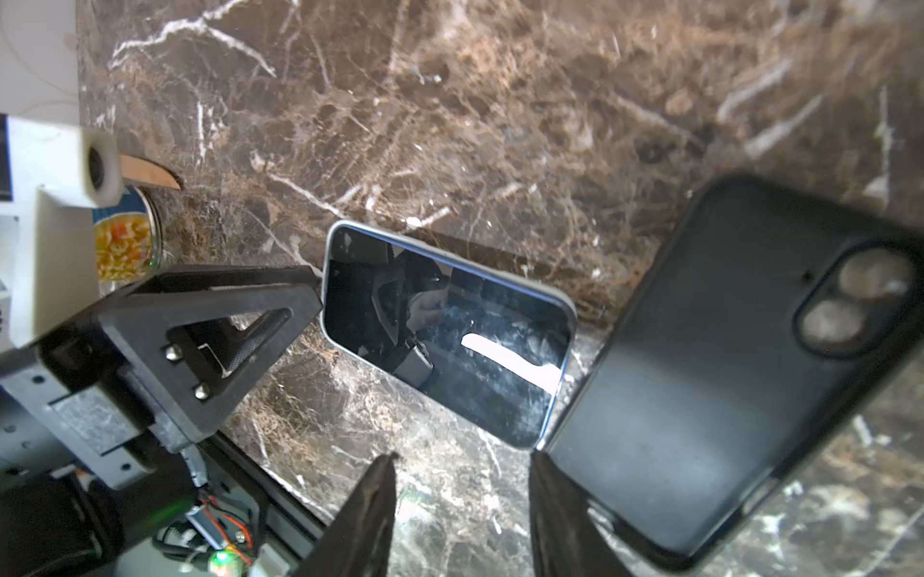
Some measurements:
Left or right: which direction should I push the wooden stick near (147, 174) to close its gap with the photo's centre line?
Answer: right
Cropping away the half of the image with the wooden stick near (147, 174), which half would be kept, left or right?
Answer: right
